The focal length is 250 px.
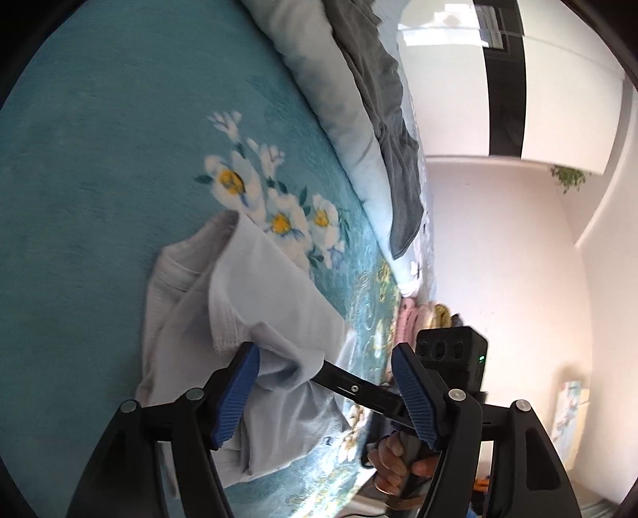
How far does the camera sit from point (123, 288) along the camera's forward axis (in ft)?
0.316

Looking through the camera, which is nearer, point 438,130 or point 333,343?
point 333,343

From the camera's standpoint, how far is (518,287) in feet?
5.057

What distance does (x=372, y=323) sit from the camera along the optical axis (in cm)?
44.9

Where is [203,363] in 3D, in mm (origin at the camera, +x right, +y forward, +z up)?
(-69, 128, -51)

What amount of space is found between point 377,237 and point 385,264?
0.319 ft

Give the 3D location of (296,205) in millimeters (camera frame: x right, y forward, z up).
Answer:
(-24, 232, 71)

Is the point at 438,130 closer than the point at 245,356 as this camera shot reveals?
No

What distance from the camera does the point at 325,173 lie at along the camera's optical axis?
0.277 meters

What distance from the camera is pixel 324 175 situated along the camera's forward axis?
0.276m

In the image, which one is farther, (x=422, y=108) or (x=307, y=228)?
(x=422, y=108)

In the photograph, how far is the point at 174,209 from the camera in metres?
0.121

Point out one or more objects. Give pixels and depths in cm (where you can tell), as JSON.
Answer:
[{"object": "teal floral blanket", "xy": [100, 159]}, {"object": "white garment", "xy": [259, 303], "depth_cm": 16.0}, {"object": "pale blue quilt", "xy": [339, 100], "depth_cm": 21.6}, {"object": "dark grey garment", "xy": [383, 104], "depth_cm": 34.6}]

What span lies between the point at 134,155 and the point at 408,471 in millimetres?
303

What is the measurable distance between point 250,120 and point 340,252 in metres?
0.200

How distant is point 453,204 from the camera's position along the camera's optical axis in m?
1.785

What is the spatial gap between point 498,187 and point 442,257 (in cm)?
86.1

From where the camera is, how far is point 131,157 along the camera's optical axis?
90mm
